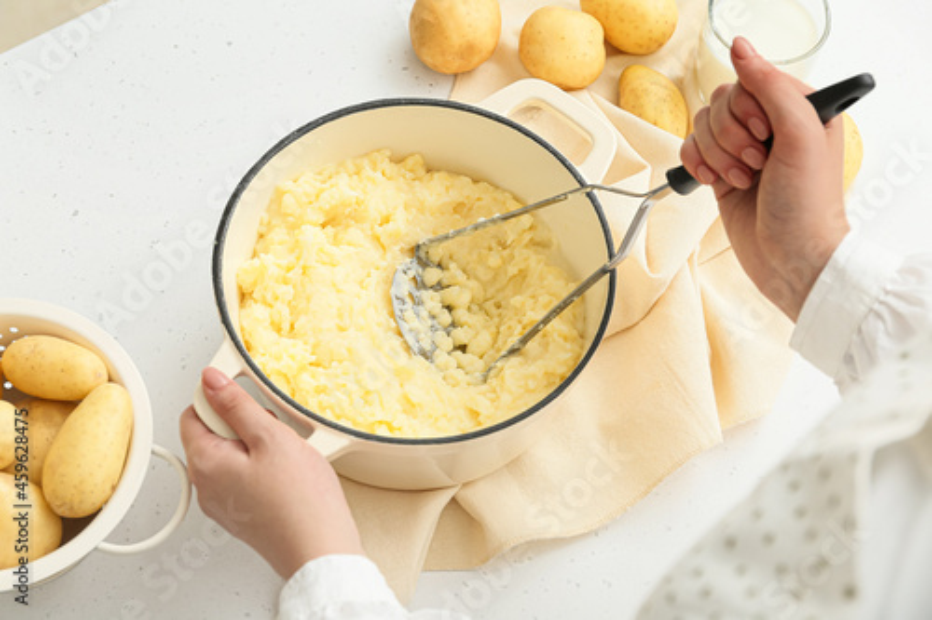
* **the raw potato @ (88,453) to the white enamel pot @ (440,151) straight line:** 29.9 cm
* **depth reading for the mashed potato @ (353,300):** 86.1 cm
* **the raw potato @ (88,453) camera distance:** 74.1 cm
